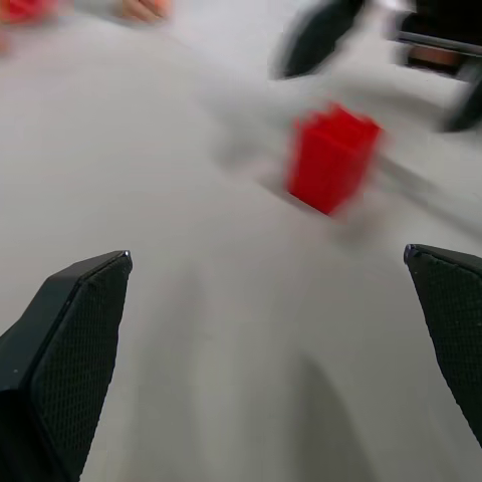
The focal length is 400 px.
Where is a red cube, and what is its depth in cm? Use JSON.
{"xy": [333, 158], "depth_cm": 17.9}
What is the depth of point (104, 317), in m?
0.083
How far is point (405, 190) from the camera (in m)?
0.223
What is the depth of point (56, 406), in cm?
6.2
